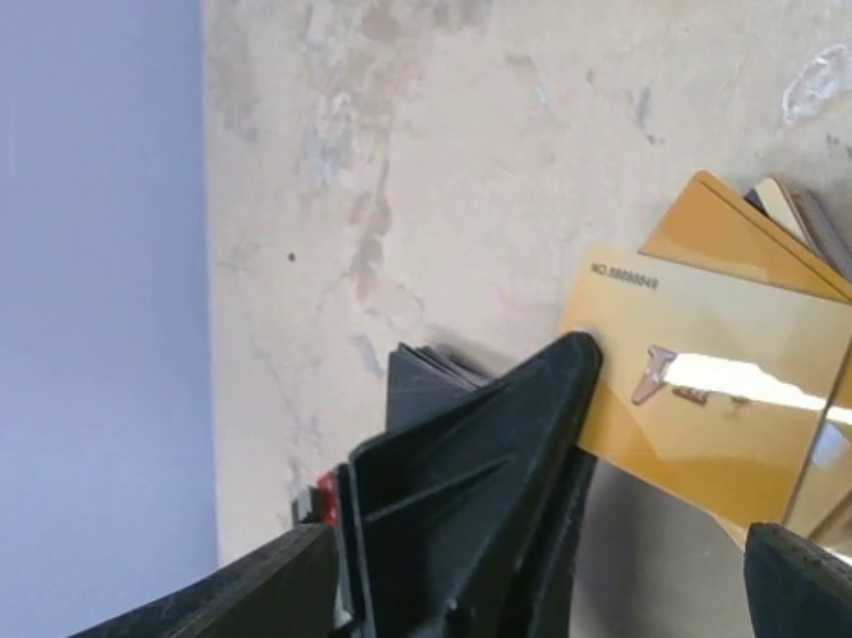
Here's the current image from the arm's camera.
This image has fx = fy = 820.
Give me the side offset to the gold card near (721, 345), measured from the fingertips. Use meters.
Right 0.044 m
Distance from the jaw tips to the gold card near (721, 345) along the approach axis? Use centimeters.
6.1 cm
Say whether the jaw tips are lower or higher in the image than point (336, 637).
Higher
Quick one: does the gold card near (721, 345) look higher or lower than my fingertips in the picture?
Higher
